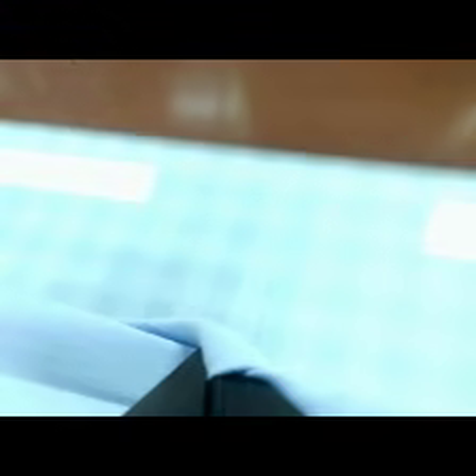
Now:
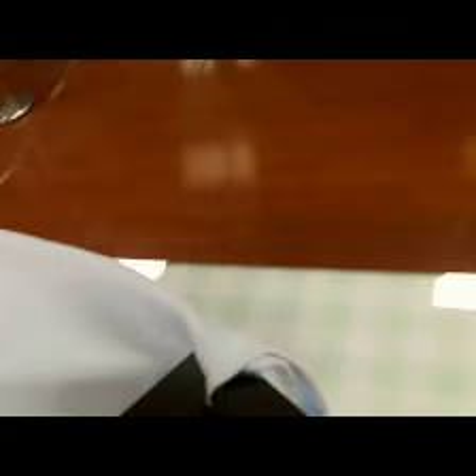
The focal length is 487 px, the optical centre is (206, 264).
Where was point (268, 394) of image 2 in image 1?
on the gripper
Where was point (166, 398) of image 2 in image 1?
on the gripper
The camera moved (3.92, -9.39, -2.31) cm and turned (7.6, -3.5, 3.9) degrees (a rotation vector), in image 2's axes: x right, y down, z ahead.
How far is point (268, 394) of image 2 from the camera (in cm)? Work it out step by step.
Same point in image 1: it moves with the camera, so can't triangulate
Depth by eye ≈ 14.5 cm
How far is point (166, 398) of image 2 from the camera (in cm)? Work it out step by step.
Same point in image 1: it moves with the camera, so can't triangulate
Depth by eye ≈ 14.2 cm
